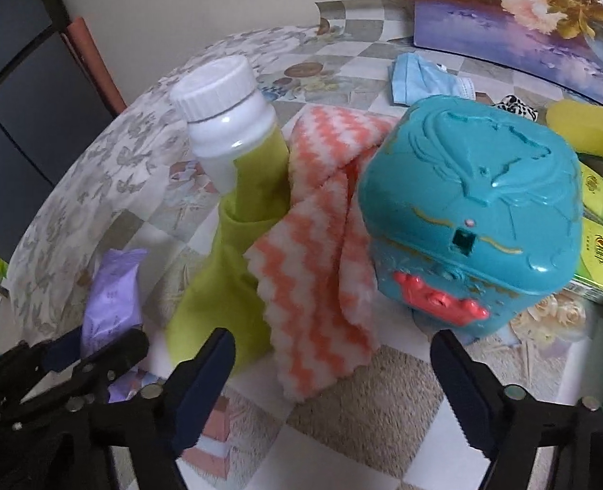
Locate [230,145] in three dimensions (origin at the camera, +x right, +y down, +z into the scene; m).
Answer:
(-0.042, -0.057, 0.159)

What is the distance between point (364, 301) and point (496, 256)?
2.68 inches

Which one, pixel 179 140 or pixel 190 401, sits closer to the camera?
pixel 190 401

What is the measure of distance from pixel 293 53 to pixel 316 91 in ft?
0.49

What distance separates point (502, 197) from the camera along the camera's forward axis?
0.07 meters

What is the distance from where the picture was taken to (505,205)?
0.07 m

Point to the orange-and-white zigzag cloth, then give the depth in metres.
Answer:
(320, 297), 0.139 metres

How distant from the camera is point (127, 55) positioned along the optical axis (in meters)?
0.84

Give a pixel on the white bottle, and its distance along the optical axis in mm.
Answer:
(229, 129), 153 mm

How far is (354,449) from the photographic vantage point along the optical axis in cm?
11.7

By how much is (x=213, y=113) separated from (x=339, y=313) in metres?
0.13

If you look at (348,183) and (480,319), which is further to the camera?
(348,183)

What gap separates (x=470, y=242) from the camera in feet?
0.24

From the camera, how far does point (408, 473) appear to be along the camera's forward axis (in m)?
0.10

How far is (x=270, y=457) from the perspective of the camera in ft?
0.41

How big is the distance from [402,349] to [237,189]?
0.13 meters

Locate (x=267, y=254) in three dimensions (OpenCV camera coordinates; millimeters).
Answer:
(-15, 4, 130)

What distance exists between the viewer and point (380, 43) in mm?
340

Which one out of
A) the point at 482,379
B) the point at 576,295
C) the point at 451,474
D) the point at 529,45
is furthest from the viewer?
the point at 529,45
